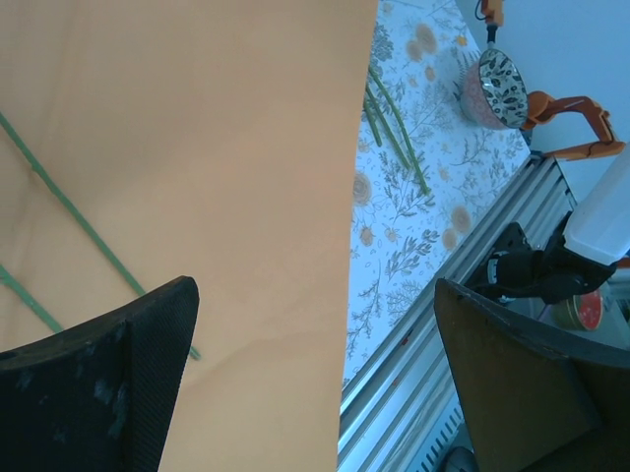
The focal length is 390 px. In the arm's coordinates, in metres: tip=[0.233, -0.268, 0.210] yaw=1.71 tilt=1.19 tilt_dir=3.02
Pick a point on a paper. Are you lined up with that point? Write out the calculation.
Paper: at (193, 123)
Where the gripper would land if it went straight down: (186, 309)
Gap right in the picture ≈ -0.008 m
Gap up in the picture ≈ 0.163 m
Picture right, in the arm's axes = (cos(yaw), sin(yaw)) = (cos(1.71), sin(1.71)) = (-0.139, 0.990)
Picture up, in the arm's axes = (-sin(yaw), cos(yaw)) = (-0.990, -0.139)
Move = gap right · picture right + gap up · picture up = -0.008 · (-0.139, 0.990) + 0.163 · (-0.990, -0.139) = (-0.160, -0.031) m
New position = tip + move = (0.233, -0.268) + (-0.160, -0.031) = (0.073, -0.299) m
Length of the move = √((-0.160)² + (-0.031)²) = 0.163 m
Lined up (within 0.02 m)? 0.163 ≥ 0.02, so no
